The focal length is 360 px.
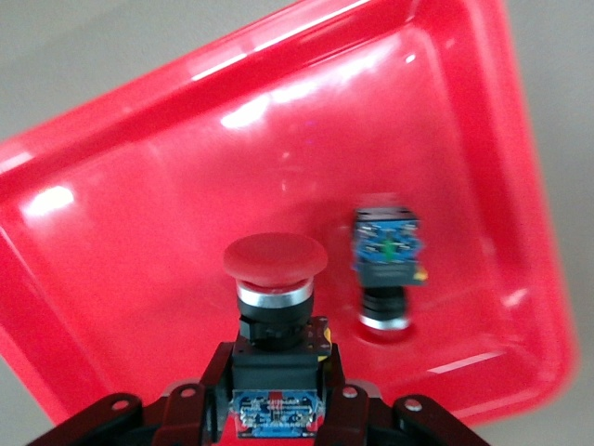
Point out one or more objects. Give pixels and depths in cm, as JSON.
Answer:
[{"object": "red button", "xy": [274, 310], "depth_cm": 12.5}]

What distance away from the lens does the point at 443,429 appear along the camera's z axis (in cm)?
9.7

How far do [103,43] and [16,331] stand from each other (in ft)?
0.60

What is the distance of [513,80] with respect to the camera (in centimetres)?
16.7

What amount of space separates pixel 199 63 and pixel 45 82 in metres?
0.10

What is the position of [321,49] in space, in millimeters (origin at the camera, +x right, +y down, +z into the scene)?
(11, -92, 186)

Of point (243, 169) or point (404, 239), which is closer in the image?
point (404, 239)

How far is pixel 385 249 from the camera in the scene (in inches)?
7.56

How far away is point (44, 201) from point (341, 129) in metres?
0.19

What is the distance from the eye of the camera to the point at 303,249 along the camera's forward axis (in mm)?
134

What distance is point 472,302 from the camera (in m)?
0.23

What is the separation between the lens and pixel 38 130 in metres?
0.18

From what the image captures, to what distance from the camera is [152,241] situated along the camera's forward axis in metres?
0.23

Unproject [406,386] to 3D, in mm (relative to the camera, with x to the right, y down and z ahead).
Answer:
(74, 111, 249)

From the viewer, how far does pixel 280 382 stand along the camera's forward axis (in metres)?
0.13

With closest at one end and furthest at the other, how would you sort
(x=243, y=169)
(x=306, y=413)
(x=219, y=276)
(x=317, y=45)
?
(x=306, y=413)
(x=317, y=45)
(x=243, y=169)
(x=219, y=276)

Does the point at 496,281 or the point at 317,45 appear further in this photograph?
the point at 496,281

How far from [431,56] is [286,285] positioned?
149 millimetres
